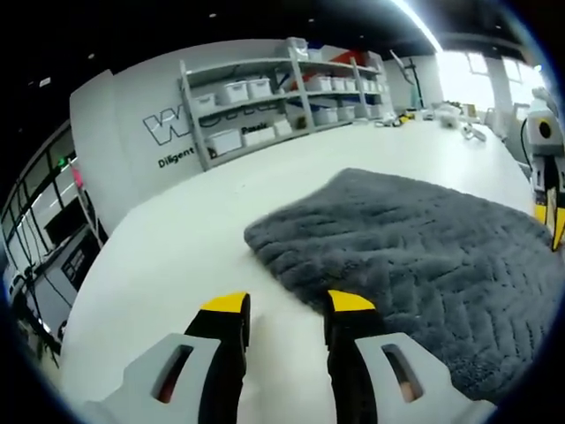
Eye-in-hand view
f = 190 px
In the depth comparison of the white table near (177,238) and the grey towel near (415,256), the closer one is the grey towel.
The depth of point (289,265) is 14.6 centimeters.
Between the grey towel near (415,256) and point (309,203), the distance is 12.2 centimeters.
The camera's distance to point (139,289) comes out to 17.9 centimeters.
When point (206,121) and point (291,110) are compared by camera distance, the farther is point (291,110).
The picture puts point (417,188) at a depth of 16.6 centimeters.
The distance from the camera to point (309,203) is 19.7 centimeters.
